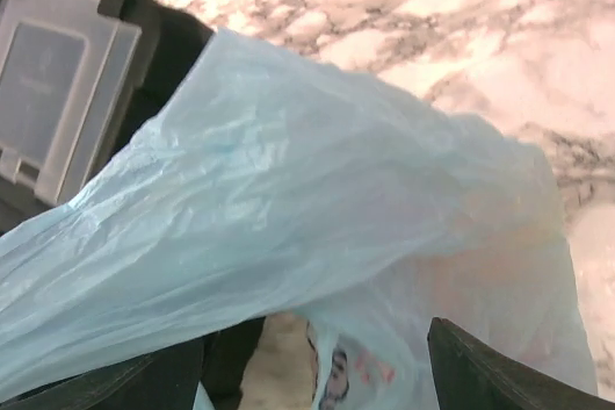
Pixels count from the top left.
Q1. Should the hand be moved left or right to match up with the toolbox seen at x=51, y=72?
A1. Left.

